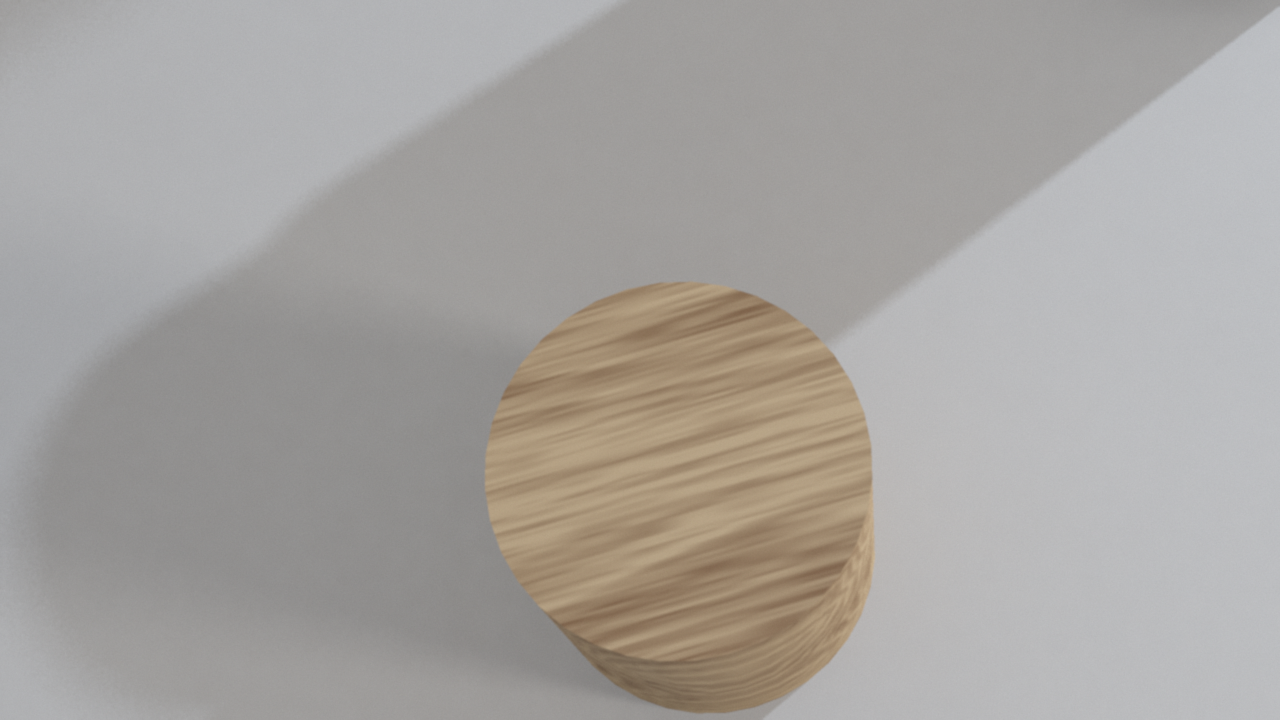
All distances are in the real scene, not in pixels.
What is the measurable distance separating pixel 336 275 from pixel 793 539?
10.9cm

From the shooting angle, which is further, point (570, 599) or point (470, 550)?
point (470, 550)

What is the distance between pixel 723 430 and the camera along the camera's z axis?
290mm

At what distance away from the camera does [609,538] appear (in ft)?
0.94

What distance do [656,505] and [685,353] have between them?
0.068 feet

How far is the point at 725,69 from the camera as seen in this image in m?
0.36

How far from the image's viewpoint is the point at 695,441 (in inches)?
11.44

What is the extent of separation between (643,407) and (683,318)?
1.3 centimetres

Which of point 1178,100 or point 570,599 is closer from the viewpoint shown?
point 570,599

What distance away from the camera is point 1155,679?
33.0 cm

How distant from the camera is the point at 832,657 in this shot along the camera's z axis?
1.099ft

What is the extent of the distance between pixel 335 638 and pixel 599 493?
7.4cm

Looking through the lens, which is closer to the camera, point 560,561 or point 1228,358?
point 560,561

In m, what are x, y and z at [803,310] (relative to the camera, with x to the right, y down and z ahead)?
(0.026, -0.008, 0.351)

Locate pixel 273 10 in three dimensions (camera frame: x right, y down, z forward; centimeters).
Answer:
(-6.2, -5.9, 37.5)

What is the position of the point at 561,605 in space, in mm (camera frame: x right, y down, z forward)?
(-10, 32, 286)

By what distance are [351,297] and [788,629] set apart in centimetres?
10.9

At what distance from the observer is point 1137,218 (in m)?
0.35

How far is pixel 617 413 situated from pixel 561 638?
6.1cm

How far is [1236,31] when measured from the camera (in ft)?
1.17

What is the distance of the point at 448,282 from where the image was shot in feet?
1.18
